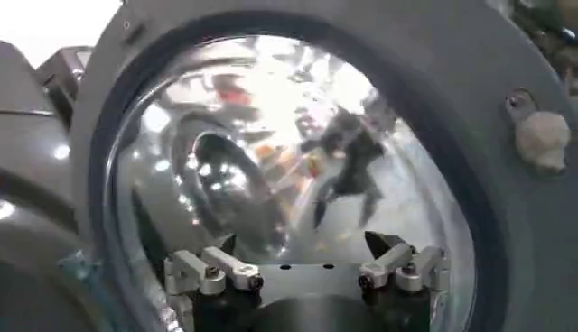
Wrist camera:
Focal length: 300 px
(1) Taking depth into account, what's the distance between the point at x=22, y=66 and the point at x=17, y=150? Give it in mm.
Solution: 163 mm
(2) Pick the nearer of the point at x=45, y=79 and the point at x=38, y=155.
Solution: The point at x=38, y=155
(3) Distance between the point at x=35, y=161 and the point at x=35, y=149 please
Give it in mm.
Solution: 20 mm
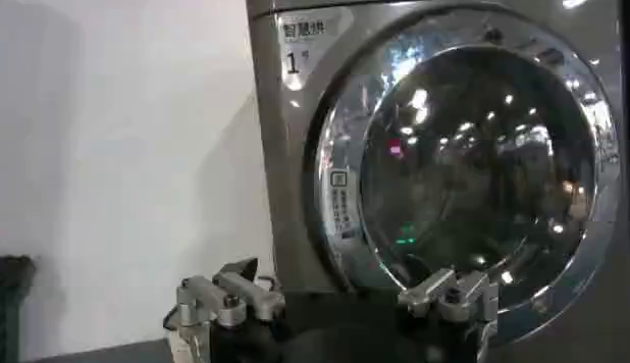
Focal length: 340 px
(4) Taking depth into account, what's the distance between the point at x=609, y=254 and the point at x=29, y=19? Give it in mm.
Solution: 1989 mm
(5) Pick the nearer of the point at x=168, y=169 and the point at x=329, y=271.
Solution: The point at x=329, y=271
(6) Distance between the point at x=486, y=152 and the point at x=340, y=209 please
Give it in mm.
Solution: 311 mm
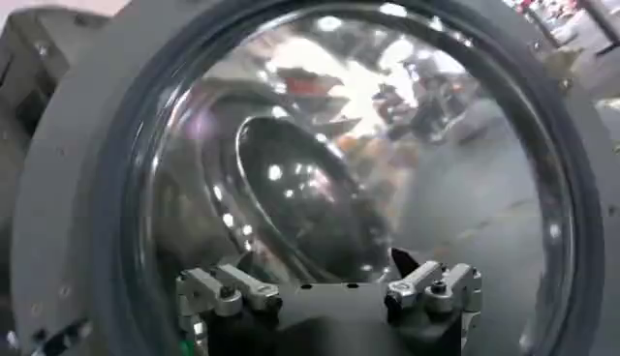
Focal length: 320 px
(7) Taking depth into account, what's the distance between the point at x=37, y=20 and the point at x=77, y=38? Give it in mm.
Solution: 44 mm
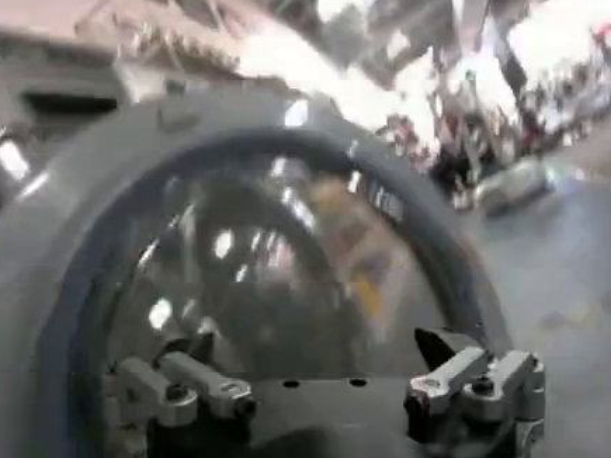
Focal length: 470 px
(8) Taking depth into account, what's the distance between the point at x=603, y=326 and the point at x=540, y=313? Give it in mm.
Solution: 323 mm
